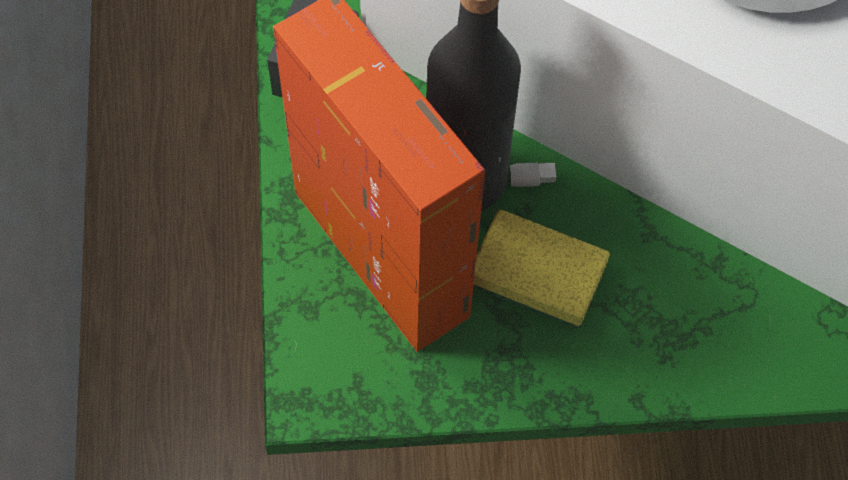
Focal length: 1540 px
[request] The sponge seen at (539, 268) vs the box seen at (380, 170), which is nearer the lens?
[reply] The box
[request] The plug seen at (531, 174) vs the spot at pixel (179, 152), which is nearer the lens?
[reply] The plug seen at (531, 174)
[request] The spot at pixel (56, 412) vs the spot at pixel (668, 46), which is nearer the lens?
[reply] The spot at pixel (668, 46)
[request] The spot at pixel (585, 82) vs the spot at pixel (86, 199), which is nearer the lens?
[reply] The spot at pixel (585, 82)
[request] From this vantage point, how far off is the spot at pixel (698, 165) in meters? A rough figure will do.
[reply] ~1.3 m
